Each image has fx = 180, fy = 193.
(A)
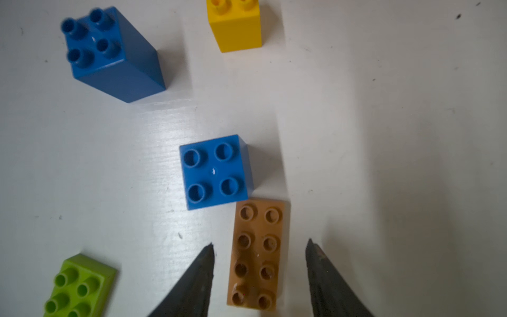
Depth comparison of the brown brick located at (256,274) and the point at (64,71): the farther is the point at (64,71).
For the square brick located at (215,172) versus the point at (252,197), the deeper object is the point at (252,197).
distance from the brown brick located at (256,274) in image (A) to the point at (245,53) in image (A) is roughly 142 mm
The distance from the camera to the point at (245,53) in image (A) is 132 mm.
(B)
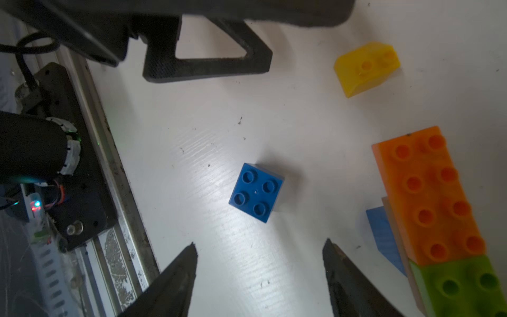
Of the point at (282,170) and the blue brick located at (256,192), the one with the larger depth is the point at (282,170).
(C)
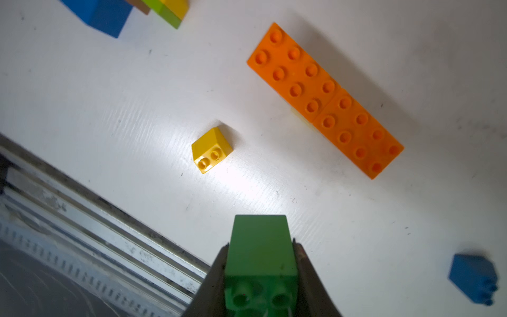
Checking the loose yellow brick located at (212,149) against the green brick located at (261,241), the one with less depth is the green brick.
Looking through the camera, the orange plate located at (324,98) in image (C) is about 131 mm away.
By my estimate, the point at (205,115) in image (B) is 180 mm from the camera.
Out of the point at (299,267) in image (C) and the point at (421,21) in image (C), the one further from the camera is the point at (421,21) in image (C).
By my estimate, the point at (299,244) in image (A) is 124 mm from the camera.
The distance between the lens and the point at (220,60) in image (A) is 133 mm.
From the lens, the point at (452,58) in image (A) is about 128 mm away.
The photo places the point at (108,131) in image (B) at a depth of 204 mm.
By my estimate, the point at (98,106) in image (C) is 201 mm from the camera.
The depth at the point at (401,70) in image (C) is 174 mm.
